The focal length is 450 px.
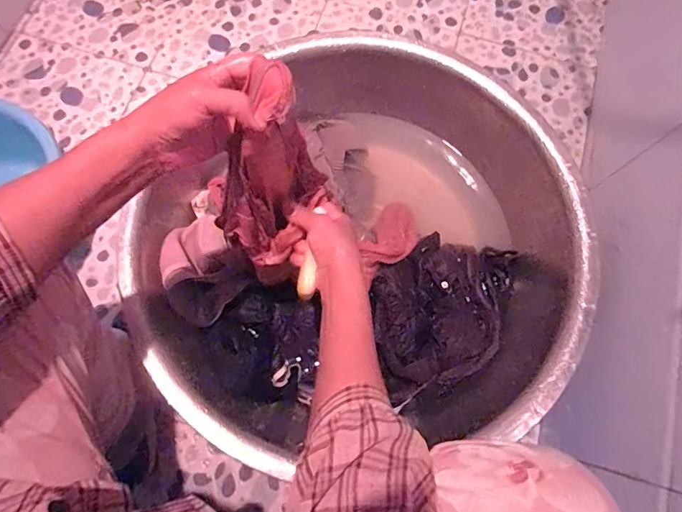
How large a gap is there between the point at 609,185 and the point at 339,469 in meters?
0.665

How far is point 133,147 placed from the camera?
1.159 feet

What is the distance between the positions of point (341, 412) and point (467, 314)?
1.302 ft

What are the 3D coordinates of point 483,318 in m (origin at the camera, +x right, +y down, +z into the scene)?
(0.226, 0.099, 0.728)

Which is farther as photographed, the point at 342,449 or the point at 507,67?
the point at 507,67

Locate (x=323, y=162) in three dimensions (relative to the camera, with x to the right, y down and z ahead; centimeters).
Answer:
(-3.0, -16.3, 77.6)

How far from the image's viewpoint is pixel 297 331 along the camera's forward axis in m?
0.731

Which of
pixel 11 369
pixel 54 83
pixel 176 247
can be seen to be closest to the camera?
pixel 11 369

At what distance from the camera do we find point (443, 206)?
86.8 centimetres

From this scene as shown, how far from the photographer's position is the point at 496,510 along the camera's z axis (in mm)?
345

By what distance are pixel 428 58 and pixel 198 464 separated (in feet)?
2.483

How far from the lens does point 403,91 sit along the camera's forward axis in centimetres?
78.9

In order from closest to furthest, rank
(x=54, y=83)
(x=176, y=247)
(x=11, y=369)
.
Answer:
1. (x=11, y=369)
2. (x=176, y=247)
3. (x=54, y=83)

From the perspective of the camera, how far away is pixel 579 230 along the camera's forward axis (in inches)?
25.59

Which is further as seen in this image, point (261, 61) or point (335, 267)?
point (335, 267)

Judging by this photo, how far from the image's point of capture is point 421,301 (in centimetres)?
72.5

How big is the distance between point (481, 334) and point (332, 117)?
1.531 feet

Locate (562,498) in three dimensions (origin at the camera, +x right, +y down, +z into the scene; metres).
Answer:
(0.160, 0.175, 0.340)

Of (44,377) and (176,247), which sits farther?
(176,247)

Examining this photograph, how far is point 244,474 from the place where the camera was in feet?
2.424

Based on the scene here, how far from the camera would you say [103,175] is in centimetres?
35.4

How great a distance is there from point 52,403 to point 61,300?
0.092 m

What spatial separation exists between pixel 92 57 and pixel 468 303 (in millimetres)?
924
